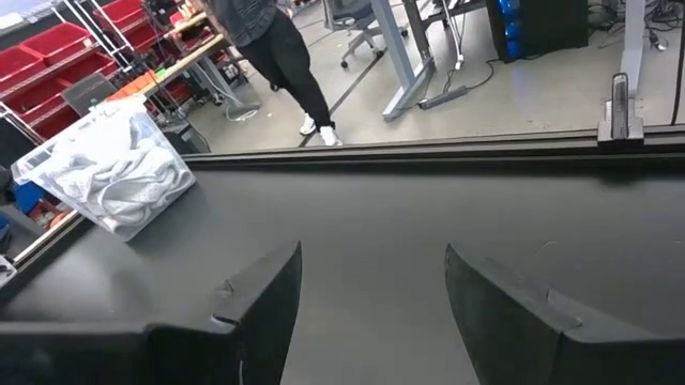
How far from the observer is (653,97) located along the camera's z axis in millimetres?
1434

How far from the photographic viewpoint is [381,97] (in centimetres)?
259.8

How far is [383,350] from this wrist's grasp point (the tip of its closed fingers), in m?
0.141

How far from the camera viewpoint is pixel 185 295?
1.171 feet

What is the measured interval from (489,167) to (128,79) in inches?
151.78

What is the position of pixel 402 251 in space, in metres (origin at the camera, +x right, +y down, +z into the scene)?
(0.048, 0.046, 0.279)

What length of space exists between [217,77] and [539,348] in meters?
4.146

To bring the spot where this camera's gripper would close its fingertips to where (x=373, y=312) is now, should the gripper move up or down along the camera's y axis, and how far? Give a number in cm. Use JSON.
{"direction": "down", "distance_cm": 6.6}

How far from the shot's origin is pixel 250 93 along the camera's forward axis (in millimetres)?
4295

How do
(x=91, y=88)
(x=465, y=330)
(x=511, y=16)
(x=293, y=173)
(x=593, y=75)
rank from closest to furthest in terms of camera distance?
(x=465, y=330) < (x=293, y=173) < (x=593, y=75) < (x=511, y=16) < (x=91, y=88)

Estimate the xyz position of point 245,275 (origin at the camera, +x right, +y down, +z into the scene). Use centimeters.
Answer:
(-2.2, 1.8, 7.8)

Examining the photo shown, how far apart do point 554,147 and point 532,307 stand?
24.8 centimetres

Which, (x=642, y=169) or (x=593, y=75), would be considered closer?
(x=642, y=169)

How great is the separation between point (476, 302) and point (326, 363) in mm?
179

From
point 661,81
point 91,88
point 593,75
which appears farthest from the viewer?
point 91,88

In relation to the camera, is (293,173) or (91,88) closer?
(293,173)

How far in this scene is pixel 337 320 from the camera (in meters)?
0.256

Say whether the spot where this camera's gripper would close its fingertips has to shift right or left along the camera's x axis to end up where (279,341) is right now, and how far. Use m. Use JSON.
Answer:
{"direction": "left", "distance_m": 0.026}

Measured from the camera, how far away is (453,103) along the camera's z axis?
2.090 m

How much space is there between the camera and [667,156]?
8.99 inches

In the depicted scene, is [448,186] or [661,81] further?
[661,81]

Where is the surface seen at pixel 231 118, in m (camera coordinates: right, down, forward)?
(-1.265, -0.871, 3.904)

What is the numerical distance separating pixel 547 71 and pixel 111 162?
2.148 m

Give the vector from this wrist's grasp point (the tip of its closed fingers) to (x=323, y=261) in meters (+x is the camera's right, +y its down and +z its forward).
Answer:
(-0.028, 0.041, 0.201)

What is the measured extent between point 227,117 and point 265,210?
3910 mm

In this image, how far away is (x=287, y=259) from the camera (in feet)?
0.288

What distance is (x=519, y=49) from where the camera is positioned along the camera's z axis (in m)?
2.105
